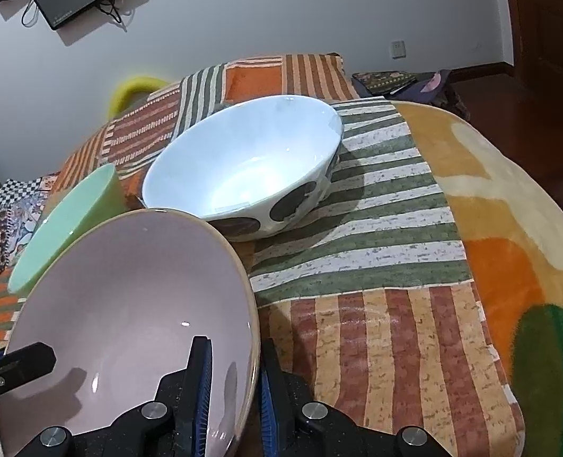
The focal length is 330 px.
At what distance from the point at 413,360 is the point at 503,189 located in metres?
0.155

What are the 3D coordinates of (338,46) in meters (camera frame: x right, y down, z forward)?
(0.295, -0.854, 1.359)

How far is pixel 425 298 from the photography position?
15.2 cm

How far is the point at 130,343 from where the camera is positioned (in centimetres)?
15.9

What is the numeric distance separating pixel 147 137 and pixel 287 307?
21.31 inches

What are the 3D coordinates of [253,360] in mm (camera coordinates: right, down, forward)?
(-8, 42, 98)

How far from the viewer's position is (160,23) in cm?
110.2

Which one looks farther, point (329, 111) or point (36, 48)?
point (36, 48)

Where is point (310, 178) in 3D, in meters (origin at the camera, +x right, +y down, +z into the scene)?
(0.016, -0.027, 0.177)

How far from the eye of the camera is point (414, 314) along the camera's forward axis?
14.8 cm

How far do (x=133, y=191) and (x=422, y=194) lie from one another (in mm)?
259

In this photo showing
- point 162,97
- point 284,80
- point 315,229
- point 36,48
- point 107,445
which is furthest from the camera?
point 36,48

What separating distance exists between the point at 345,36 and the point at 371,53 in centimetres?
16.1

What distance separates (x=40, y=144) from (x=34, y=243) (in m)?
1.392

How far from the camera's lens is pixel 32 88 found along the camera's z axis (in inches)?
41.78

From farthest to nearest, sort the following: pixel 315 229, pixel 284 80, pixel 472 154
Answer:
pixel 284 80 > pixel 472 154 > pixel 315 229

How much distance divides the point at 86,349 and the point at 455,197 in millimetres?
246

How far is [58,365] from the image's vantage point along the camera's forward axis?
0.470 feet

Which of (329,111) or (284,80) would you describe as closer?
(329,111)

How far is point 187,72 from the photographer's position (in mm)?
1276

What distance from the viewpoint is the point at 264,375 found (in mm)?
94

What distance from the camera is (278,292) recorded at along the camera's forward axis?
177 mm

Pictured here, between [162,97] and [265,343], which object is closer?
[265,343]
